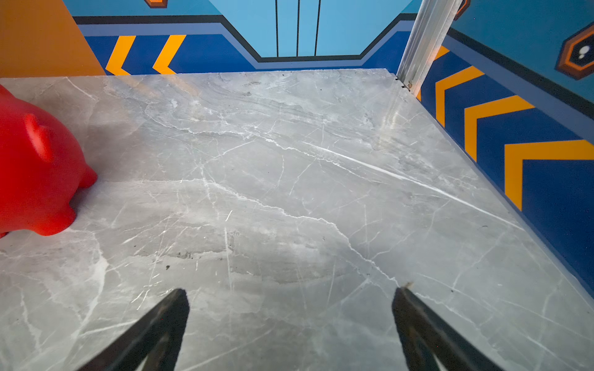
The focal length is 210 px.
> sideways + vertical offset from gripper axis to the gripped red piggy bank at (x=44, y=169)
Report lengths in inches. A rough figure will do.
Left by 7 inches, then up by 1 inch.
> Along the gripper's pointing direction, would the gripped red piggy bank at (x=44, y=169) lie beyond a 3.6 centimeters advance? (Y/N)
Y.
